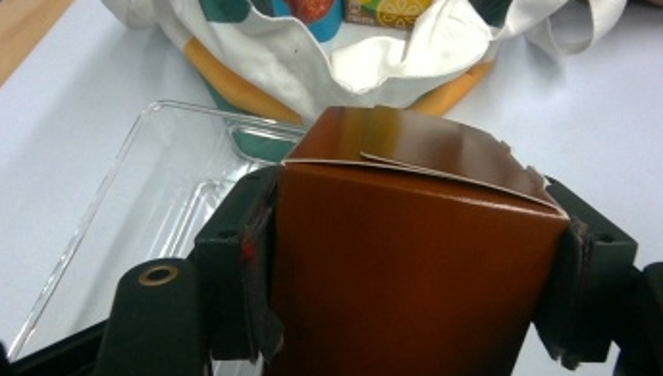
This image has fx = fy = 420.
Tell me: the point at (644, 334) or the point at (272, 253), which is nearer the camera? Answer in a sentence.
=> Of the point at (644, 334) and the point at (272, 253), the camera is closer to the point at (644, 334).
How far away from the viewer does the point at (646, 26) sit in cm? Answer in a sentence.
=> The point at (646, 26) is at a depth of 31.9 centimetres.
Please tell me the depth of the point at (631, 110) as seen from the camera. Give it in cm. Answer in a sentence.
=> Looking through the camera, the point at (631, 110) is about 28.4 centimetres away.
